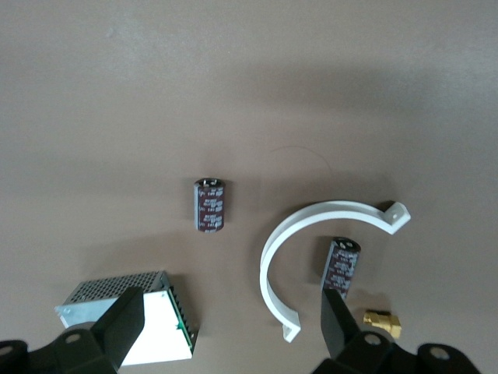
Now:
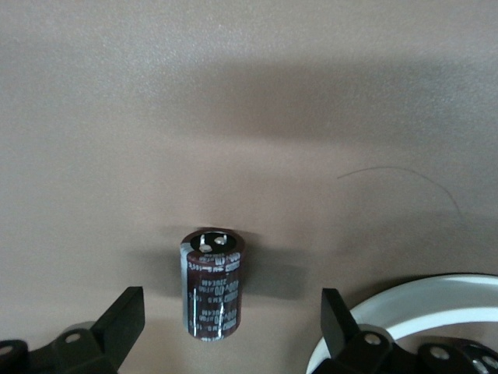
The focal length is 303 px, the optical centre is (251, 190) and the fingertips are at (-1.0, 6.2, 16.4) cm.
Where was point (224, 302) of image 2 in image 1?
[215, 211]
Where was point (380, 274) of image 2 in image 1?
[293, 202]
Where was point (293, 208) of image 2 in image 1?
[249, 167]
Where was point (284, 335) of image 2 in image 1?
[248, 234]
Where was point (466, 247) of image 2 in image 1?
[334, 186]
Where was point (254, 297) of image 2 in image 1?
[231, 213]
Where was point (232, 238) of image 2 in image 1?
[219, 182]
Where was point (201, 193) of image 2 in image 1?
[203, 160]
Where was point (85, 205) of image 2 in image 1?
[144, 167]
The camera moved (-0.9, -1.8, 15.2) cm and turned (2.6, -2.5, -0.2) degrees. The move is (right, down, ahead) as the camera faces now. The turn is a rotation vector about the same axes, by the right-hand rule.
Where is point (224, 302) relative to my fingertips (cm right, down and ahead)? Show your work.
In image 1: (215, 211)
Lens distortion: small
With the camera's turn undone = (215, 211) rotated by (-2.6, 2.5, 0.2) degrees = (228, 225)
Parallax in y = 225 - 302 = -77 px
Pixels from centre = 225 - 190 = 35 px
Depth = (focal length * move down - pixels from centre * move ahead) / parallax = (303 * (-1.8) - 35 * 15.2) / (-77) = (-545.4 - 532) / (-77) = -1077.4 / (-77) = 14.0 cm
Right of the camera = (x - centre x) * depth / focal length = (224 - 251) * 14.0 / 303 = -1.2 cm
Down from the camera = (y - centre y) * depth / focal length = (302 - 190) * 14.0 / 303 = 5.2 cm
From the fingertips = (right, down, depth) - fingertips = (-1.2, 5.2, 14.0) - (-1.0, 6.2, 16.4) = (-0.2, -1.0, -2.4) cm
Between the fingers? maybe
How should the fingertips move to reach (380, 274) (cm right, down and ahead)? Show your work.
In image 1: (293, 202)
Lens distortion: small
With the camera's turn undone = (293, 202) rotated by (-2.6, 2.5, 0.2) degrees = (307, 216)
Parallax in x = 307 - 380 = -73 px
Pixels from centre = 307 - 251 = 56 px
Depth = (focal length * move right - pixels from centre * move ahead) / parallax = (303 * (-0.9) - 56 * 15.2) / (-73) = (-272.7 - 851.2) / (-73) = -1123.9 / (-73) = 15.4 cm
Right of the camera = (x - centre x) * depth / focal length = (380 - 251) * 15.4 / 303 = 6.6 cm
Down from the camera = (y - centre y) * depth / focal length = (274 - 190) * 15.4 / 303 = 4.3 cm
From the fingertips = (right, down, depth) - fingertips = (6.6, 4.3, 15.4) - (-1.0, 6.2, 16.4) = (7.6, -1.9, -1.0) cm
Between the fingers? no
